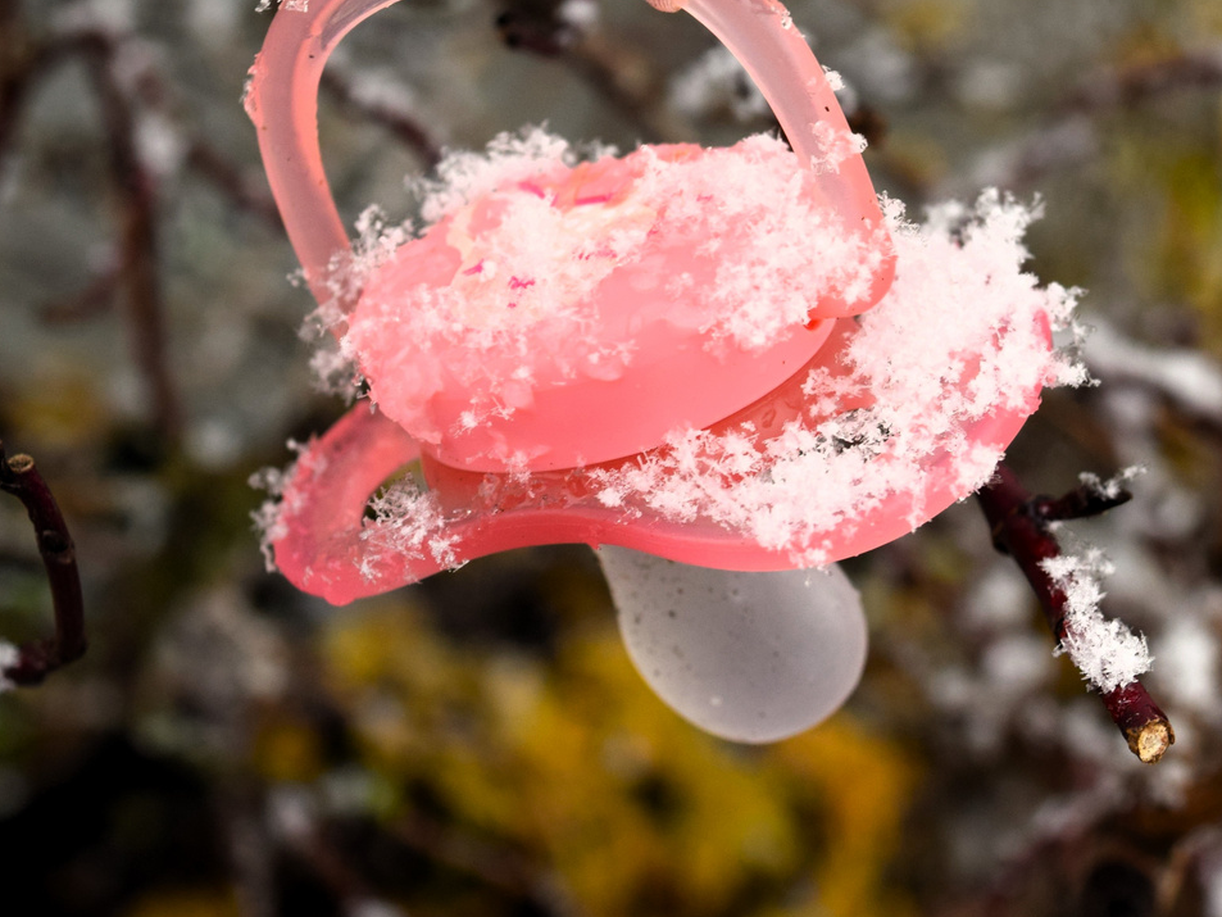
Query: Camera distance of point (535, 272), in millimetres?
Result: It's 87 millimetres away.
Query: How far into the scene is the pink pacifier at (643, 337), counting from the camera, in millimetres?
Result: It's 84 millimetres away.
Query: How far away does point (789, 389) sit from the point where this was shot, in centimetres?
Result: About 9.1 centimetres.
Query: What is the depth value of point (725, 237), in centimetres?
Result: Estimated at 8.6 centimetres.
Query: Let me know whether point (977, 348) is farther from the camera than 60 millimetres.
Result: yes
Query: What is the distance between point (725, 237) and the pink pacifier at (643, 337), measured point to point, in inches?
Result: Looks like 0.3 inches.
